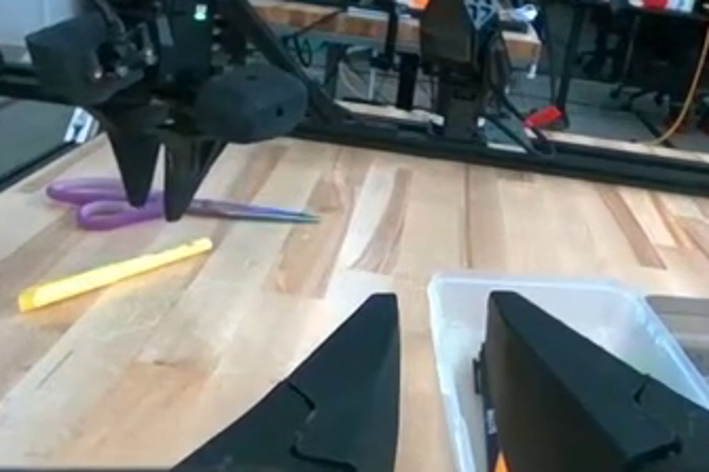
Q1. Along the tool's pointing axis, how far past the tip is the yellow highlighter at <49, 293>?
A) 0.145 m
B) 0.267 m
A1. B

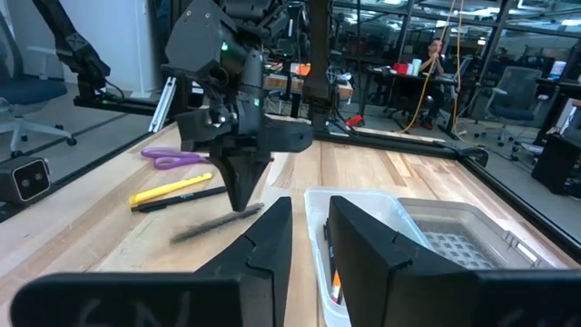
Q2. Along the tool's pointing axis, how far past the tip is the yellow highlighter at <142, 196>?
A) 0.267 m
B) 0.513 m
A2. A

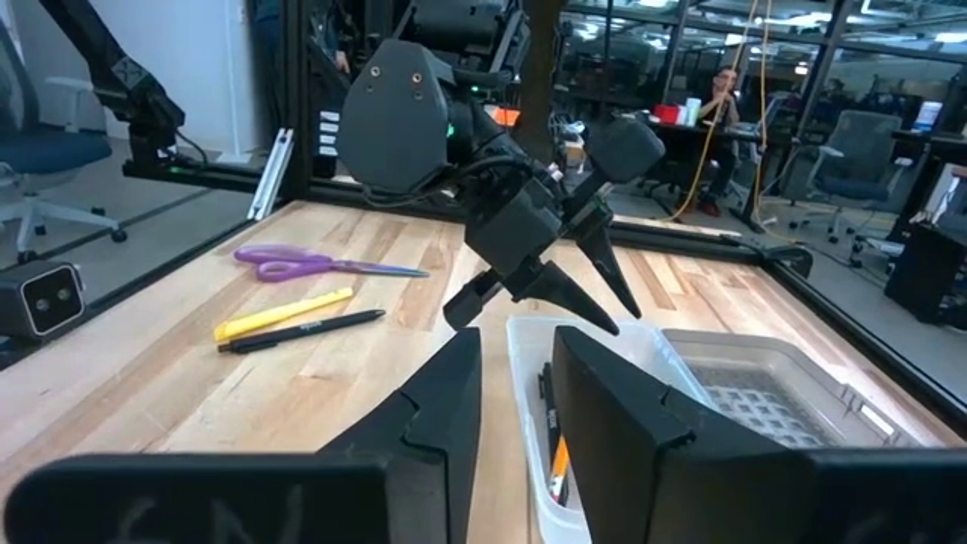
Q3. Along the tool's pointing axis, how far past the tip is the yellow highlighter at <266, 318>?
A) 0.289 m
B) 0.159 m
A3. A

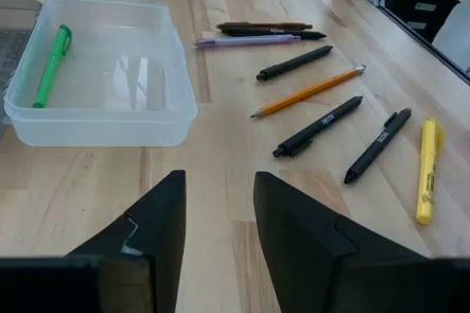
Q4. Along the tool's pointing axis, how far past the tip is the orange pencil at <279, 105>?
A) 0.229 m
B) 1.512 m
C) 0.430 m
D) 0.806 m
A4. A

